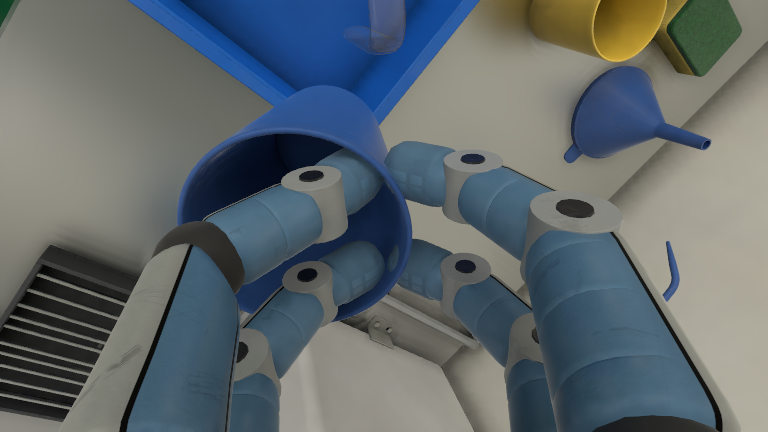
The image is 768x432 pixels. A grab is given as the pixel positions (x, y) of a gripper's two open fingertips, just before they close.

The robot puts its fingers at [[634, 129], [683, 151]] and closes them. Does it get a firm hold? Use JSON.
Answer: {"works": true}

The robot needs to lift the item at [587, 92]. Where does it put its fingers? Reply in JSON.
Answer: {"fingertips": [[663, 161], [696, 110]]}

